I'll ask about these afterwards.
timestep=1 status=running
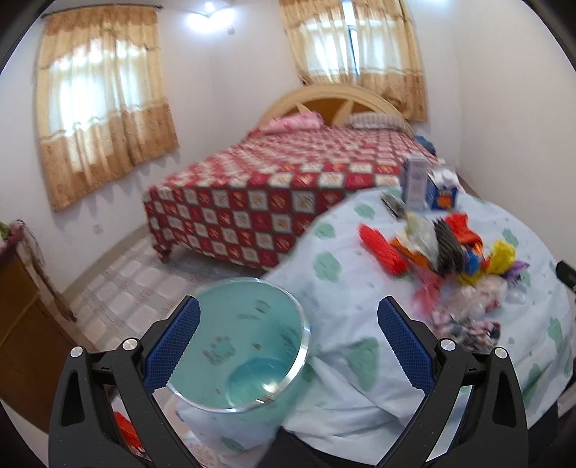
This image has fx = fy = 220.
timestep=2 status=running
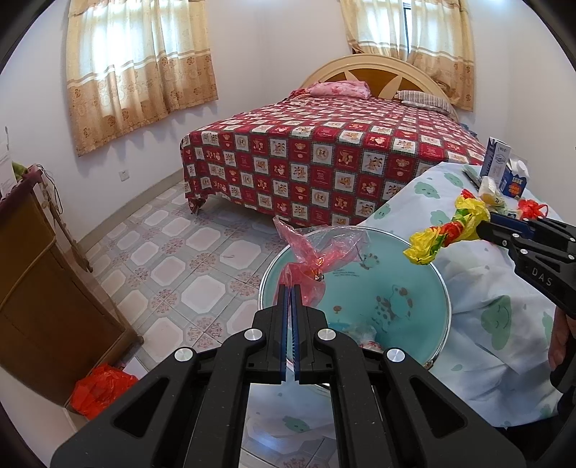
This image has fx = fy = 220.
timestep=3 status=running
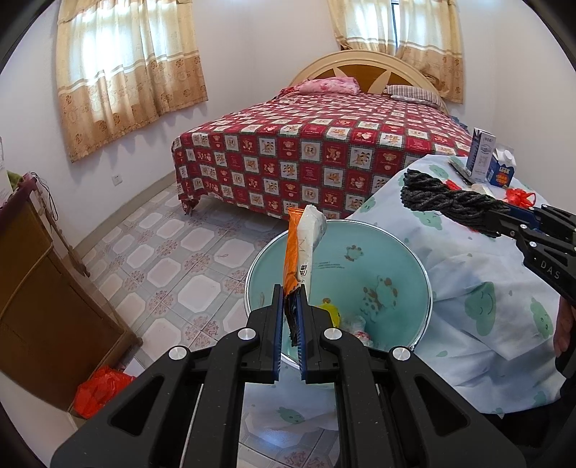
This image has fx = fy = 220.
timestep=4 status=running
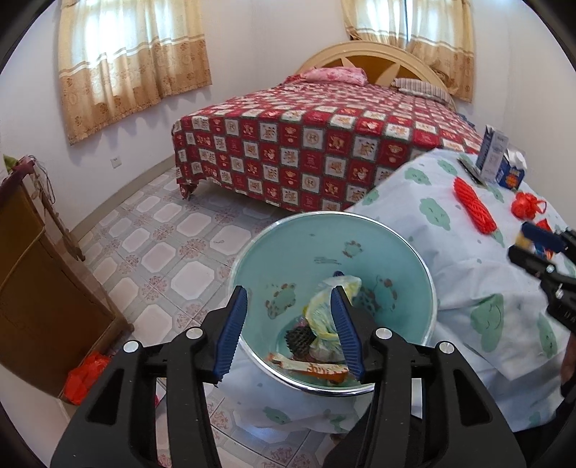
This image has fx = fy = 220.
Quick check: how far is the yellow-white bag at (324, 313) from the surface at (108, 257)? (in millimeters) 1437mm
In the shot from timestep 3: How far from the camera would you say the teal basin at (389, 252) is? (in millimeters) 297mm
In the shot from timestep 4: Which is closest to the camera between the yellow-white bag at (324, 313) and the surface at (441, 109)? the yellow-white bag at (324, 313)
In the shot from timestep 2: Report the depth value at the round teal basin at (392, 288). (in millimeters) 312mm
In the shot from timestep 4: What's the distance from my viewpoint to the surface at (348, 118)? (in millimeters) 667mm
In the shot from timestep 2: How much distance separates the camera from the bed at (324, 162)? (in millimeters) 800mm
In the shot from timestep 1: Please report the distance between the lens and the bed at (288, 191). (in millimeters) 806mm
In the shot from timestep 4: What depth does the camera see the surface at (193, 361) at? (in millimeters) 60mm
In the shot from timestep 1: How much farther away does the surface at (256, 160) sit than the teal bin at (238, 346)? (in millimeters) 746mm
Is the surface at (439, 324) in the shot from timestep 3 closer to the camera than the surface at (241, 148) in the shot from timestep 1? yep
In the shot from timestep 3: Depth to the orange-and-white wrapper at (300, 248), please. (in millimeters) 129mm
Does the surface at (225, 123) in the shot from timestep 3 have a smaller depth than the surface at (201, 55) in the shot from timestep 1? yep
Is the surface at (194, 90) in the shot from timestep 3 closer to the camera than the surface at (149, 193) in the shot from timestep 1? nope
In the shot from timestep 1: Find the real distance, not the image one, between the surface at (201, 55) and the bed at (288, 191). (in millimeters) 2884mm
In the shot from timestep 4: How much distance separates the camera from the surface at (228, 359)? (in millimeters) 75mm
